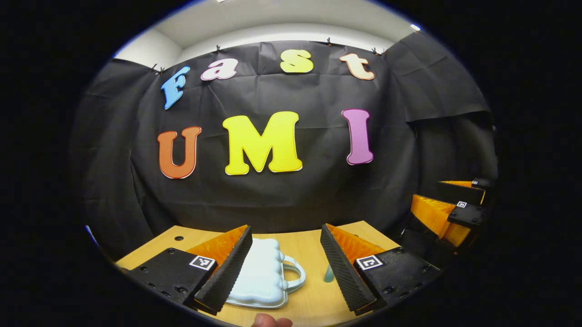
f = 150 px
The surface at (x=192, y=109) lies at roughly 21.6 inches from the camera.
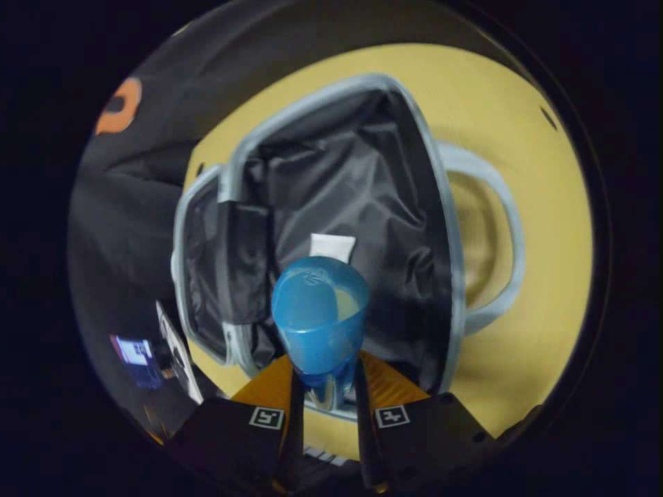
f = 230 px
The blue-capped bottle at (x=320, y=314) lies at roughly 2.8 inches from the camera.
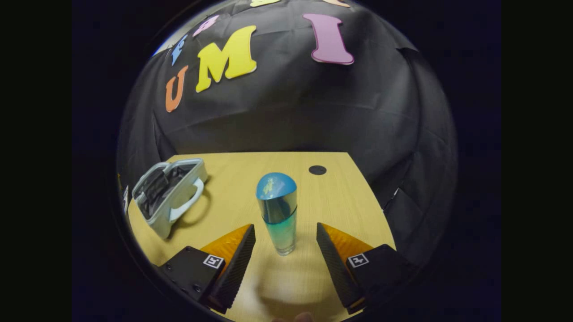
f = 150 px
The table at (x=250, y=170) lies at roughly 18.9 inches from the camera.
